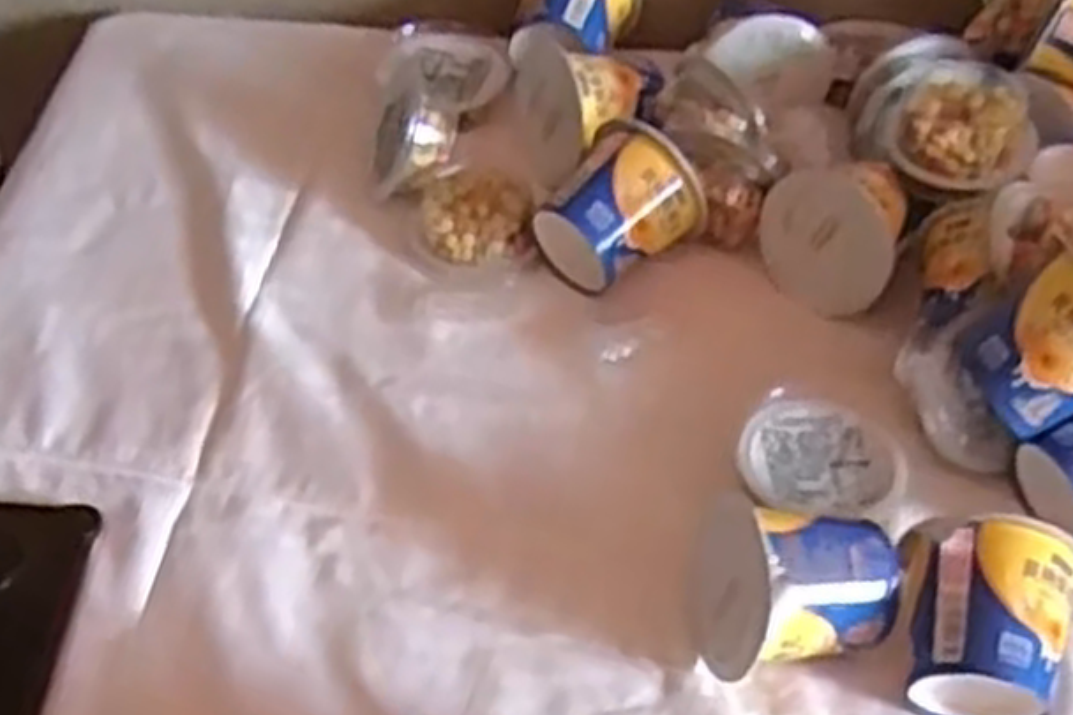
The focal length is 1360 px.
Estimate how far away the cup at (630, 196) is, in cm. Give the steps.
Edge pixels: (539, 250), (687, 158)
Real size ≈ 8.1 cm
Size in pixels = √((687 − 539)² + (250 − 158)²) = 174 px
Distance = focal length × real size / size in pixels = 1360 × 8.1 / 174 = 63.3 cm
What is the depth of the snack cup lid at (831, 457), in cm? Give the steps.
Edge pixels: (737, 443), (906, 475)
Real size ≈ 7.1 cm
Size in pixels = √((906 − 737)² + (475 − 443)²) = 172 px
Distance = focal length × real size / size in pixels = 1360 × 7.1 / 172 = 56.1 cm
